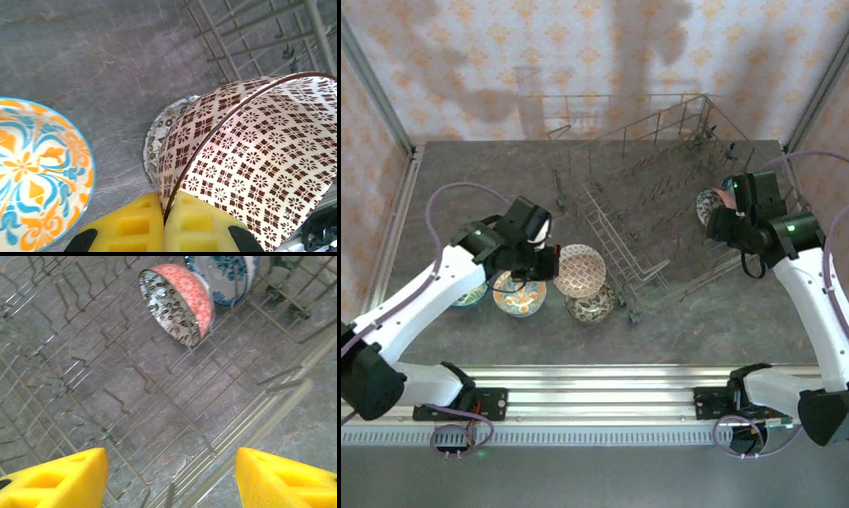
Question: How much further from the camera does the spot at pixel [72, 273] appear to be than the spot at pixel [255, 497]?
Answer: 13.3 in.

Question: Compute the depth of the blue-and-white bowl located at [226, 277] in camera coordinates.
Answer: 12.5 in.

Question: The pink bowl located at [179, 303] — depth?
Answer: 12.5 in.

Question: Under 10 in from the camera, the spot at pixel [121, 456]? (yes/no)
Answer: No.

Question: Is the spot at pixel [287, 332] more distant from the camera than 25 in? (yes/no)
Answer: No.

